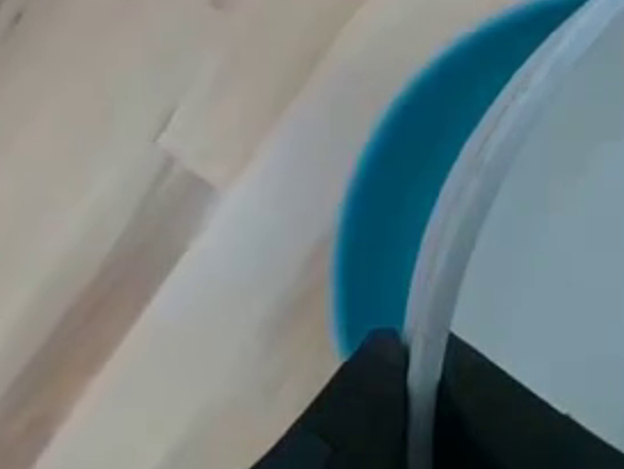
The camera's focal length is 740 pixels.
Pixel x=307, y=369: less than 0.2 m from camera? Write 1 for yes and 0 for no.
0

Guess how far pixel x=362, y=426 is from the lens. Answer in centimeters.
7.3

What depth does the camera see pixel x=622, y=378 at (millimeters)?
129

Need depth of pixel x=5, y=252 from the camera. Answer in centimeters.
32.1

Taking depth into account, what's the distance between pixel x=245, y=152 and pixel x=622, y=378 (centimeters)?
21.4

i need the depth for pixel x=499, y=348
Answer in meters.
0.120

